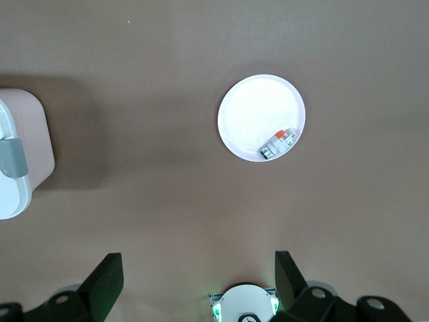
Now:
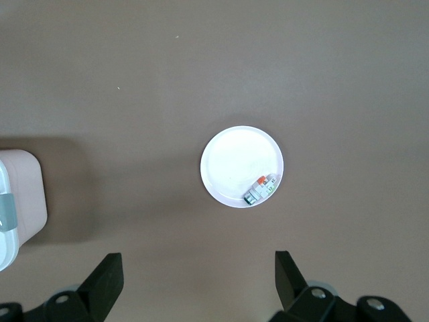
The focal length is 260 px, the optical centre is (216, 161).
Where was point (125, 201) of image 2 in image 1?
[136, 149]
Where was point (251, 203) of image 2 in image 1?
[268, 157]
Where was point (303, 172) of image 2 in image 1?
[324, 128]
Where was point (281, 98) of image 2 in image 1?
[312, 44]
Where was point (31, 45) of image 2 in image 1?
out of view
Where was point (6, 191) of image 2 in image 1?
[13, 136]
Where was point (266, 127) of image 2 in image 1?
[291, 78]
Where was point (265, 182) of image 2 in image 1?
[285, 136]
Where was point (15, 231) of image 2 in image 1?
[26, 177]
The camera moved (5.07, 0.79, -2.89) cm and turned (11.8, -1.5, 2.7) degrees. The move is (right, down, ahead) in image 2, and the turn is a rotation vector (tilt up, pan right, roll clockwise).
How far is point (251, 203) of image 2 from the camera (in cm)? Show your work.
In image 1: (268, 157)
Lens distortion: small
With the camera's turn undone = (268, 157) rotated by (-11.8, 1.5, -2.7) degrees = (277, 209)
Disparity in x = 277 - 251 = 26 px
Pixels from centre = 277 - 216 = 61 px
Depth = (focal length * move right - pixels from centre * move ahead) / disparity = (260 * 5.07 - 61 * (-2.89)) / 26 = (1318.2 - (-176.29)) / 26 = 1494.49 / 26 = 57.5 cm
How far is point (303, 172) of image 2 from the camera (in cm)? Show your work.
In image 1: (324, 128)
Lens distortion: small
With the camera's turn undone = (324, 128) rotated by (-11.8, 1.5, -2.7) degrees = (331, 176)
Disparity in x = 331 - 303 = 28 px
Pixels from centre = 331 - 216 = 115 px
Depth = (focal length * move right - pixels from centre * move ahead) / disparity = (260 * 5.07 - 115 * (-2.89)) / 28 = (1318.2 - (-332.35)) / 28 = 1650.55 / 28 = 58.9 cm
